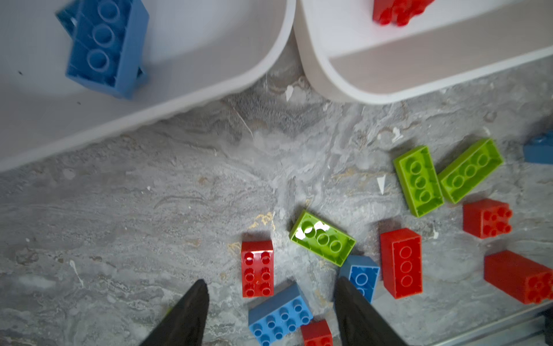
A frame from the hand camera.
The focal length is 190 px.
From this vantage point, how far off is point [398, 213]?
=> 8.4 inches
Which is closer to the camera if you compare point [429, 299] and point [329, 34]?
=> point [329, 34]
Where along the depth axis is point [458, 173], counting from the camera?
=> 8.0 inches
